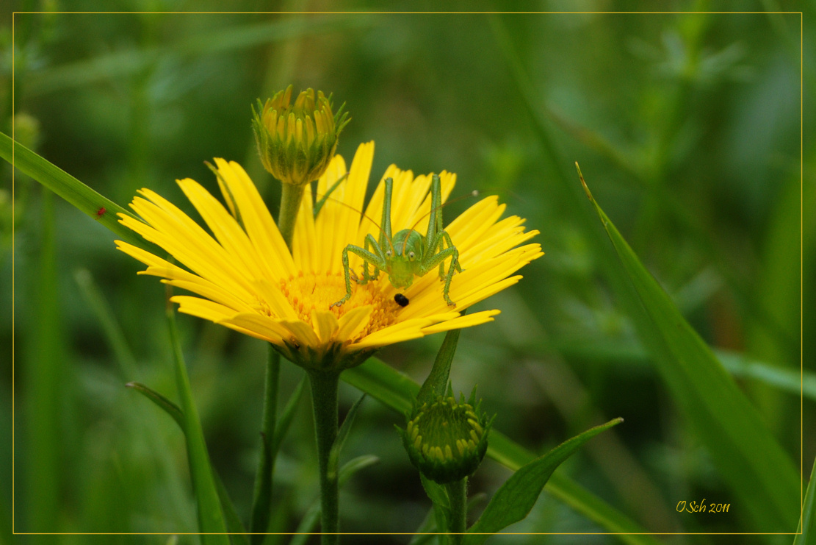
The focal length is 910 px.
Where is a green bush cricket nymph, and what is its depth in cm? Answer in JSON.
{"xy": [405, 251], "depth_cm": 9.9}
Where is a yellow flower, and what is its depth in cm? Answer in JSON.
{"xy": [316, 266], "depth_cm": 10.7}
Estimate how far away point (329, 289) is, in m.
0.104
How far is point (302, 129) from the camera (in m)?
0.093
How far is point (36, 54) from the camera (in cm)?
12.2
